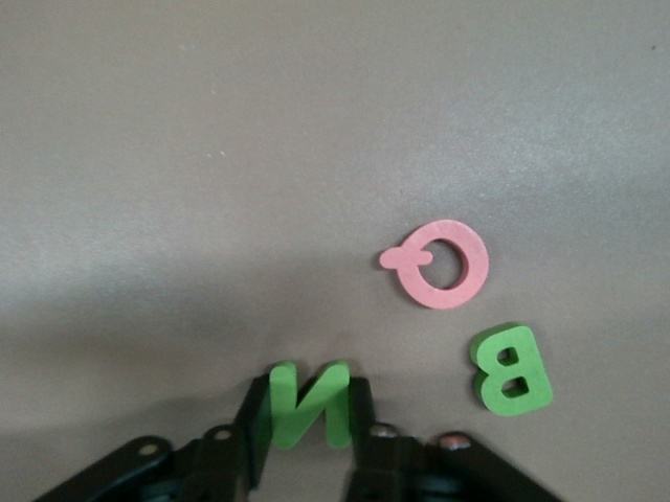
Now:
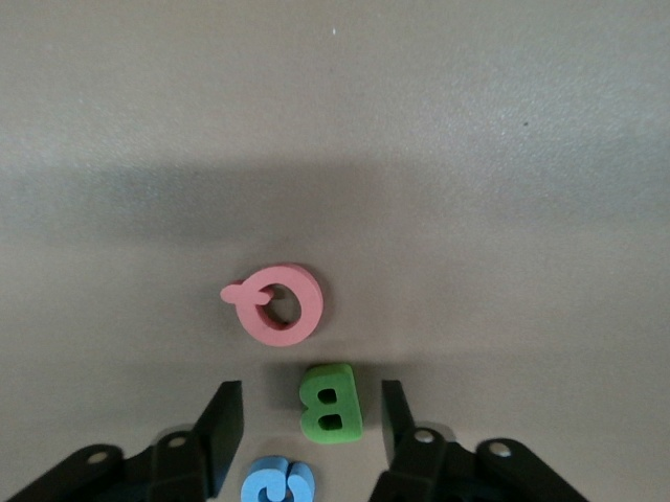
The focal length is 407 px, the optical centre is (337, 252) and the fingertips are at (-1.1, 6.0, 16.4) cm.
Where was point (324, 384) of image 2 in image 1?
[503, 342]
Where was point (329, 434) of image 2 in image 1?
[516, 402]
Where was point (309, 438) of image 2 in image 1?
[493, 411]
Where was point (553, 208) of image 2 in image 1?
out of view
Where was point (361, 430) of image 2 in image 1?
[550, 392]
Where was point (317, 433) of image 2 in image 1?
[502, 403]
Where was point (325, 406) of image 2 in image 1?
[506, 368]
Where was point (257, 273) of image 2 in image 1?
[416, 231]
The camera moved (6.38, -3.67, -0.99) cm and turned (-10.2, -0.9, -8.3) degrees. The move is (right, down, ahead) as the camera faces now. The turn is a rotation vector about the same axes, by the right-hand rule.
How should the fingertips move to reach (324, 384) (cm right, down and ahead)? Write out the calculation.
Match in image 1: (503, 342)
Lens distortion: small
With the camera's turn undone = (503, 342) rotated by (10.2, 0.9, 8.3) degrees = (496, 291)
Shift in x = 496 − 324 = 172 px
Pixels from centre = 496 − 337 = 159 px
Depth = (focal length × move right − pixels from centre × move ahead) ÷ shift = (407 × 6.38 − 159 × (-0.99)) ÷ 172 = (2596.66 − (-157.41)) ÷ 172 = 2754.07 ÷ 172 = 16.0 cm
Right of the camera = (x − centre x) × depth ÷ focal length = (324 − 337) × 16.0 ÷ 407 = -0.5 cm
Down from the camera = (y − centre y) × depth ÷ focal length = (384 − 252) × 16.0 ÷ 407 = 5.2 cm
Offset = (right, down, depth) − fingertips = (-0.5, 5.2, 16.0) − (-1.1, 6.0, 16.4) = (0.6, -0.8, -0.4) cm
Between the fingers? yes
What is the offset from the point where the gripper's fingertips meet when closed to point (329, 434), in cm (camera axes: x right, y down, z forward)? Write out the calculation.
Match in image 1: (516, 402)
Lens distortion: small
With the camera's turn undone = (516, 402) rotated by (10.2, 0.9, 8.3) degrees = (497, 348)
Shift in x = 497 − 329 = 168 px
Pixels from centre = 497 − 337 = 160 px
Depth = (focal length × move right − pixels from centre × move ahead) ÷ shift = (407 × 6.38 − 160 × (-0.99)) ÷ 168 = (2596.66 − (-158.4)) ÷ 168 = 2755.06 ÷ 168 = 16.4 cm
Right of the camera = (x − centre x) × depth ÷ focal length = (329 − 337) × 16.4 ÷ 407 = -0.3 cm
Down from the camera = (y − centre y) × depth ÷ focal length = (434 − 252) × 16.4 ÷ 407 = 7.3 cm
Offset = (right, down, depth) − fingertips = (-0.3, 7.3, 16.4) − (-1.1, 6.0, 16.4) = (0.8, 1.3, 0.0) cm
Between the fingers? maybe
